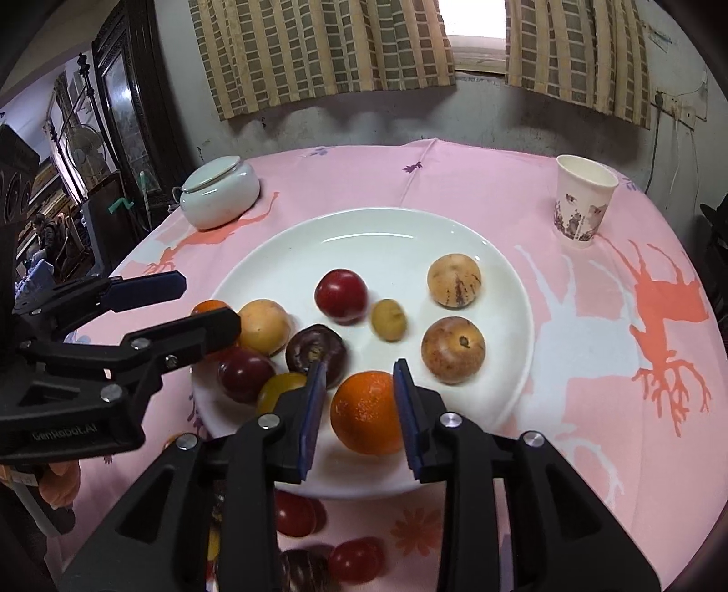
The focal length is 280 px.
Query: Give me the direct distance from the paper cup at x=583, y=207 to the pink tablecloth at x=592, y=364.
Result: 15.1 centimetres.
Query: Give me the direct distance from the spot at pixel x=548, y=176 to the spot at pixel x=515, y=455.
Result: 41.5 centimetres.
Query: Give me the direct distance from the spot at pixel x=396, y=315 to the spot at pixel x=433, y=402.
Result: 10.4 centimetres.
Query: Give me the direct distance from the spot at pixel x=259, y=363 to the spot at pixel x=332, y=481.
Result: 8.5 centimetres.
